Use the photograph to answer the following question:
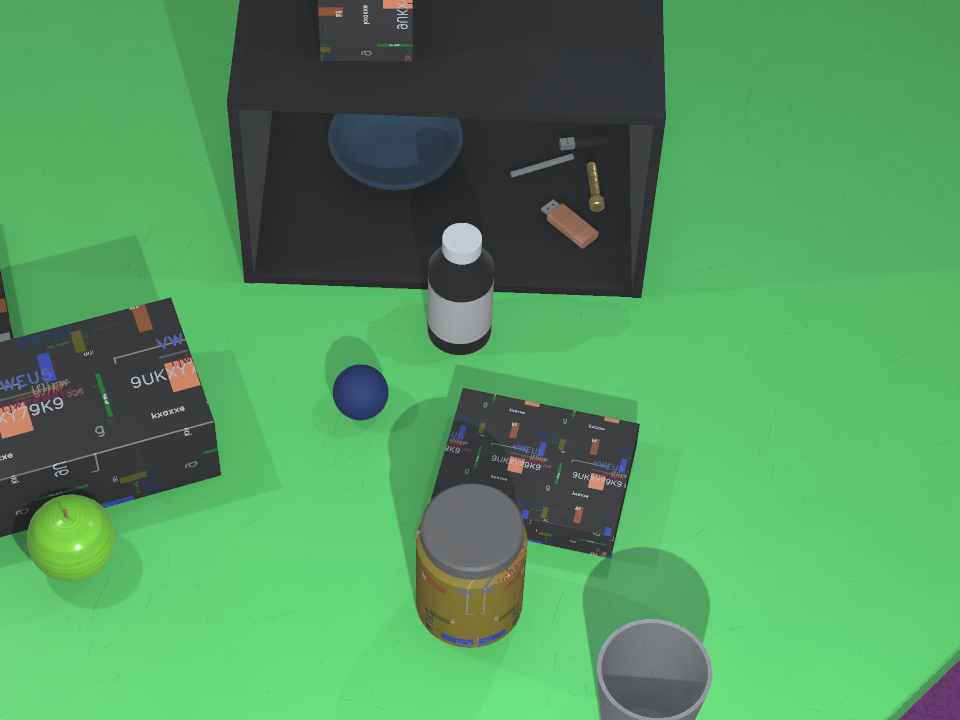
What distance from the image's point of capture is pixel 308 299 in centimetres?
179.9

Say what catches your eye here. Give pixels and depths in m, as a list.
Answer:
- bolt [594,189]: 1.850 m
- plug [570,223]: 1.830 m

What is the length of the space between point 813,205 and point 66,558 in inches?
27.01

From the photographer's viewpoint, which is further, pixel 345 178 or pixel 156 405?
pixel 345 178

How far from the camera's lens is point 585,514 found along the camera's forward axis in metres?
1.650

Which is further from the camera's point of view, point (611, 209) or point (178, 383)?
point (611, 209)

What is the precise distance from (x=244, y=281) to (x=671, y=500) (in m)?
0.389

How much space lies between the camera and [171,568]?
1651mm

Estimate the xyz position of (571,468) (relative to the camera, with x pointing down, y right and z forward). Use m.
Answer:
(0.081, 0.068, 1.673)

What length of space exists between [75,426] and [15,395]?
0.054 m

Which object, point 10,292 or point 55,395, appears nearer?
point 55,395

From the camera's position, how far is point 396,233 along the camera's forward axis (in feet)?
6.005

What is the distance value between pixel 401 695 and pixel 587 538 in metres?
0.180

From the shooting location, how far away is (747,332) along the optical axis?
5.875 feet

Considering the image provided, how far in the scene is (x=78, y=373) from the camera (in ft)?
5.451

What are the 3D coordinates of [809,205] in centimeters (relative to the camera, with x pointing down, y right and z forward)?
(-12.8, 27.4, 186.9)

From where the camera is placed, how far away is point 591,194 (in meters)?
1.850

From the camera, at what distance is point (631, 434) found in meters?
1.692
